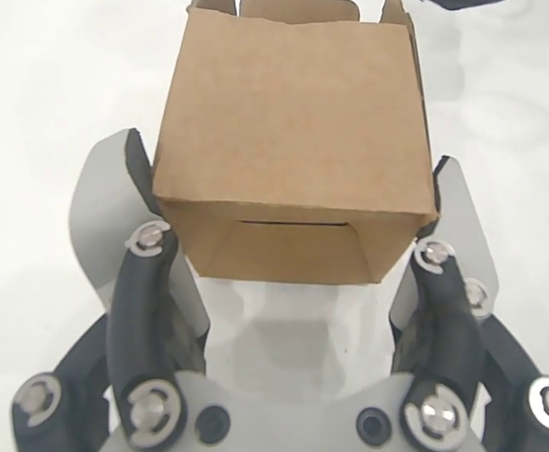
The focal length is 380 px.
Q1. Depth-wise, the carton at 296,103 or point 104,6: which comes first?
(A) point 104,6
(B) the carton at 296,103
A1. B

Q2. I'm trying to figure out if point 224,327 or point 495,207 is closer to the camera. Which?
(A) point 495,207
(B) point 224,327
A2. B

Q3. point 99,30 further from lens than point 355,352
(A) Yes
(B) No
A3. A

Q4. Quick one: depth of point 493,14?
(A) 255 millimetres
(B) 390 millimetres
A4. A

Q5. Camera distance of point 329,242?
(A) 392 millimetres
(B) 214 millimetres
(C) 64 millimetres
(D) 117 millimetres
A5. D

